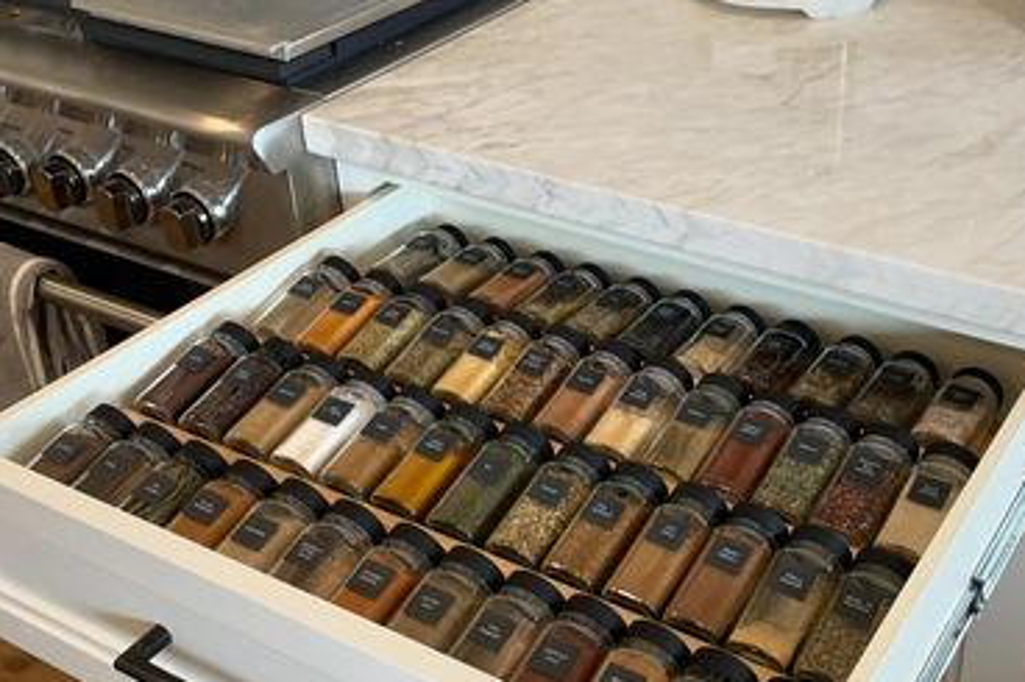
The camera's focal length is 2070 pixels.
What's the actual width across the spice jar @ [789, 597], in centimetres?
4.4 cm
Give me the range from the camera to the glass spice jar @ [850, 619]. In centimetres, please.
128.3 cm
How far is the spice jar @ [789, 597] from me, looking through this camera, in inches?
51.4 in
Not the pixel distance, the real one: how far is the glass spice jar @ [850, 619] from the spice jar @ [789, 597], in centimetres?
4.4 cm
